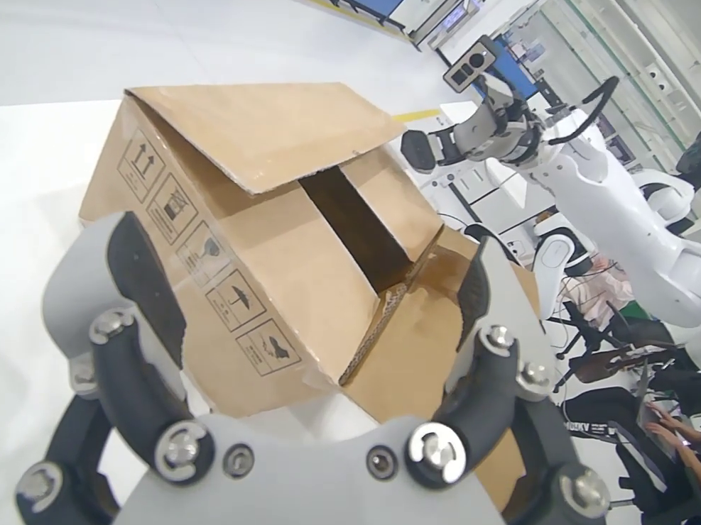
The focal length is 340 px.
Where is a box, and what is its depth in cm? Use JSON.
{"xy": [311, 268], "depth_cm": 25.2}
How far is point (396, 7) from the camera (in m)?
4.595
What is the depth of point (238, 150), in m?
0.223
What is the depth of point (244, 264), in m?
0.220
